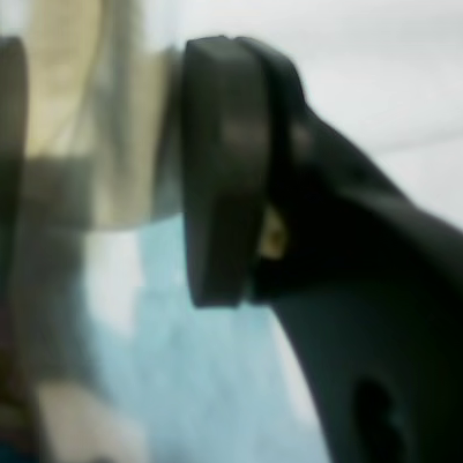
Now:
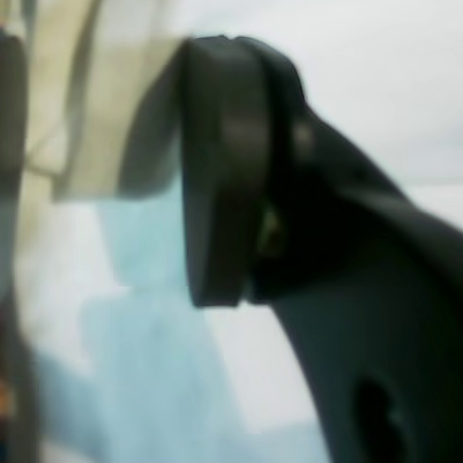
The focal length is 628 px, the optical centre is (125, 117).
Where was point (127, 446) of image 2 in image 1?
[152, 450]
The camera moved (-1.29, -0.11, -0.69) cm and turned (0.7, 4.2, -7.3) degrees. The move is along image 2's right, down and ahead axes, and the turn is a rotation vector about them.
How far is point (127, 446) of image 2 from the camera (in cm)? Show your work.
In image 1: (152, 450)
Lens distortion: small
Corrected for the turn = (152, 450) rotated by (-0.7, -4.2, 7.3) degrees = (63, 458)
Parallax in x = 63 − 127 = -64 px
Pixels from centre = 63 − 125 = -62 px
Depth = (focal length × move right − pixels from centre × move ahead) / parallax = (628 × (-1.29) − (-62) × (-0.69)) / (-64) = (-810.12 − 42.78) / (-64) = -852.9 / (-64) = 13.3 cm
